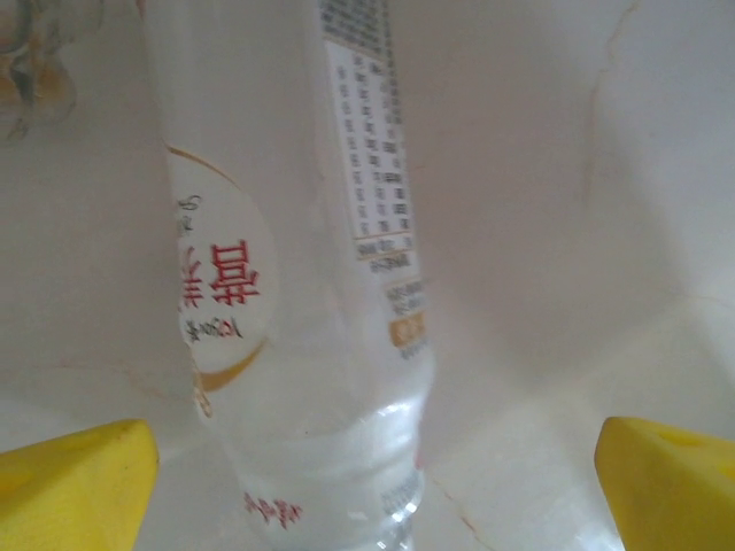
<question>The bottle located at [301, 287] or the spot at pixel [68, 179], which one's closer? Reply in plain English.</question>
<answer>Closer: the bottle located at [301, 287]</answer>
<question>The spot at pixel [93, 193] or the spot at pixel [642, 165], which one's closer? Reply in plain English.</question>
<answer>Closer: the spot at pixel [93, 193]</answer>
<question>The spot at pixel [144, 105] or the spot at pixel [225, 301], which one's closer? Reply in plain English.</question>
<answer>Closer: the spot at pixel [225, 301]</answer>
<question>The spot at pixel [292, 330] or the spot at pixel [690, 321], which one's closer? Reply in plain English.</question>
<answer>Closer: the spot at pixel [292, 330]</answer>
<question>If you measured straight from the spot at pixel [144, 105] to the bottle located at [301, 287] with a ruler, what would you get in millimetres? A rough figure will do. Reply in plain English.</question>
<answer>Roughly 91 mm.</answer>
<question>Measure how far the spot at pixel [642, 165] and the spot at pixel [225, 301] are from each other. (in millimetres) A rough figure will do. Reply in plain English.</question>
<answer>Around 214 mm.</answer>
